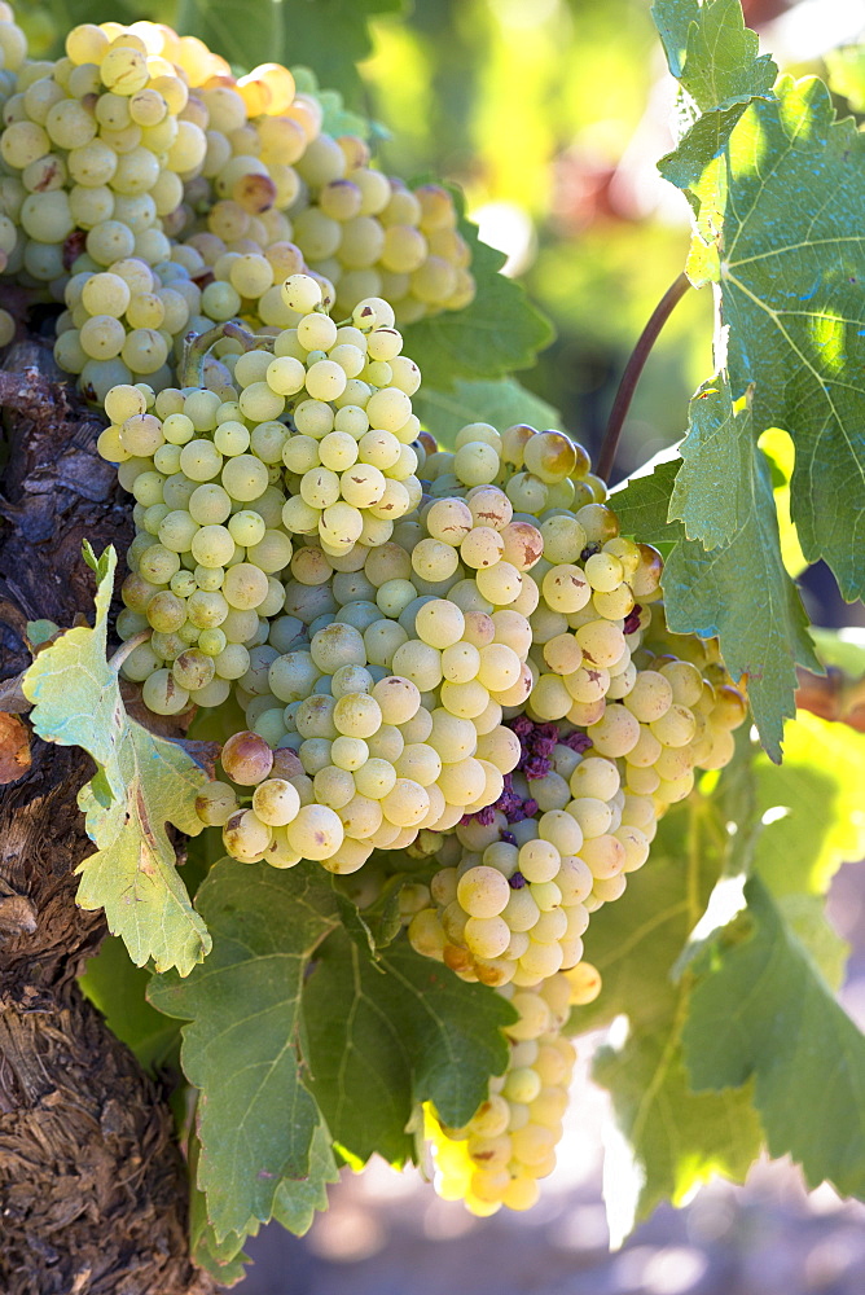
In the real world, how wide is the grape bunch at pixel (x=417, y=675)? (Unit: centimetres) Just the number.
13.9
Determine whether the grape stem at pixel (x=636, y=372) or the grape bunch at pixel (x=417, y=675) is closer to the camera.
grape bunch
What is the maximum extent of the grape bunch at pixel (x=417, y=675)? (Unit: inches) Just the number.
9.4
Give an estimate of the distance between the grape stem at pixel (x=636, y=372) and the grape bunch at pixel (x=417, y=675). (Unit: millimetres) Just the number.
147
